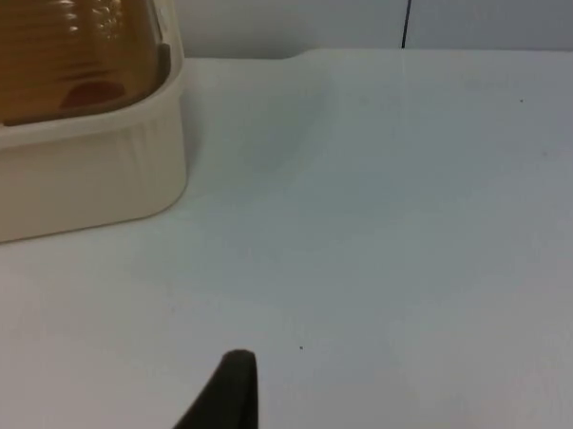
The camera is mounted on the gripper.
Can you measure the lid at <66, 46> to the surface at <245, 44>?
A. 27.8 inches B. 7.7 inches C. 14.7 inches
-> C. 14.7 inches
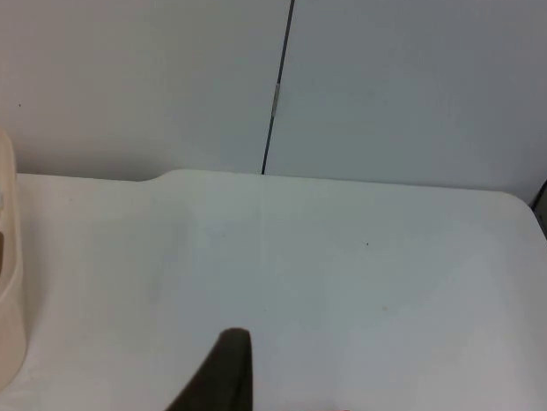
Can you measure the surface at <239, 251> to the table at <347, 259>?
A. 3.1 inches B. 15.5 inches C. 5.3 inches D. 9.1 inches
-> C. 5.3 inches
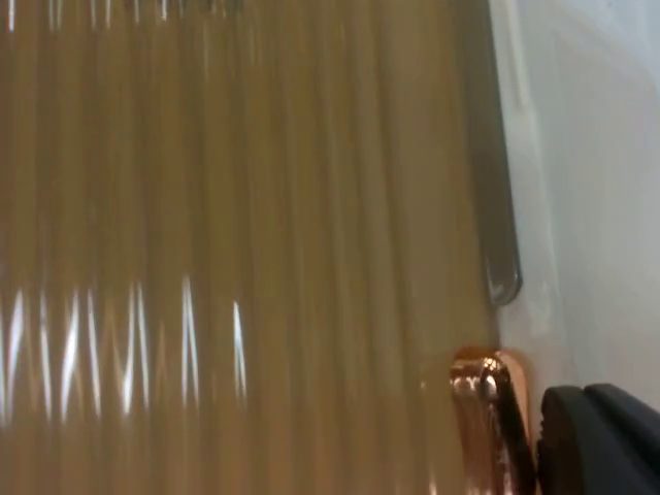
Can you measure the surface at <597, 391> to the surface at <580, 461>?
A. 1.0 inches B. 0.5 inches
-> A. 1.0 inches
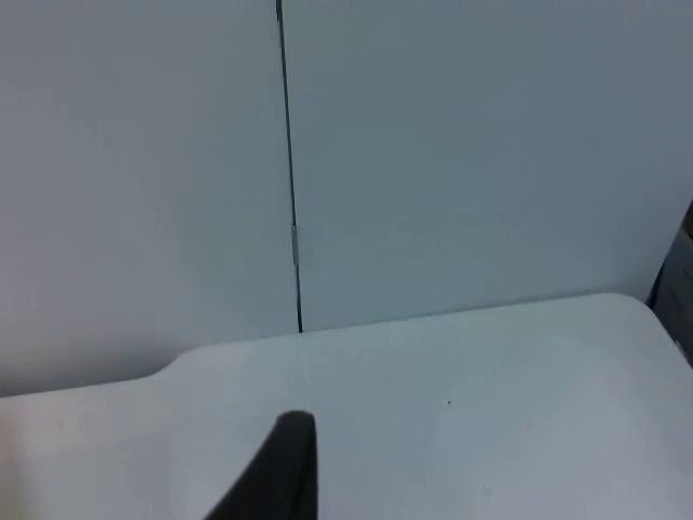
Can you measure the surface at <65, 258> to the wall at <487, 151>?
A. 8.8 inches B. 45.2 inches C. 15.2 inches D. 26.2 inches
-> C. 15.2 inches
